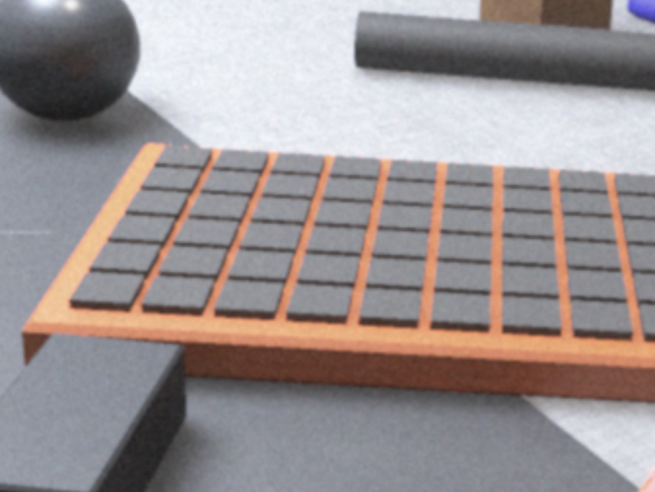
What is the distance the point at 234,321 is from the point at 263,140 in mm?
166

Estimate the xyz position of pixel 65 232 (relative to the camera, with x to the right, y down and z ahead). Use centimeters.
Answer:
(-8.3, -0.5, 44.9)

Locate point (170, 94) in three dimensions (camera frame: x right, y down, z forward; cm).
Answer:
(-6.3, -6.2, 56.7)

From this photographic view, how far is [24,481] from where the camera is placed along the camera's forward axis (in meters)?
0.292

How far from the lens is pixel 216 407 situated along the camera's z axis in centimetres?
35.7

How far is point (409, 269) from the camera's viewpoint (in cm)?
38.9

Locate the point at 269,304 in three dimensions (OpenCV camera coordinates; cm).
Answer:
(-1.5, 1.5, 37.0)

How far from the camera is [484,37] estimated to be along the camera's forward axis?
1.892ft

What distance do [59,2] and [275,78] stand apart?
0.366 ft

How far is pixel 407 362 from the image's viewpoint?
357 mm

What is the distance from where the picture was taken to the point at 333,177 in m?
0.448

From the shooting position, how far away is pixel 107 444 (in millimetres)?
304

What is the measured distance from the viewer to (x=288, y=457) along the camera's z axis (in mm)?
336

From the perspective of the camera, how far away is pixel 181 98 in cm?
56.3

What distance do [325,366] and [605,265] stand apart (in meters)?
0.090
